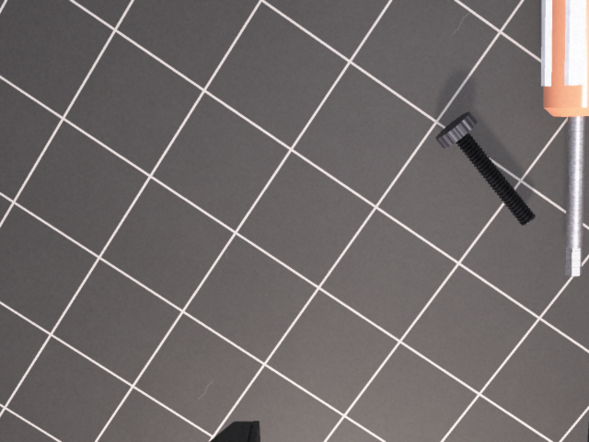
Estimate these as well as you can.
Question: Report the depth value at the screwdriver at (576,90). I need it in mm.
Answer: About 214 mm.

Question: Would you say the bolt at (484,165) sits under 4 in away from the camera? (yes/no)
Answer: No.

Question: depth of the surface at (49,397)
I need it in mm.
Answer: About 270 mm.

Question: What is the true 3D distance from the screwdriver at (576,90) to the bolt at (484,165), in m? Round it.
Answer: About 0.04 m.

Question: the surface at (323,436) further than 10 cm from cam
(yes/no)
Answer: Yes.

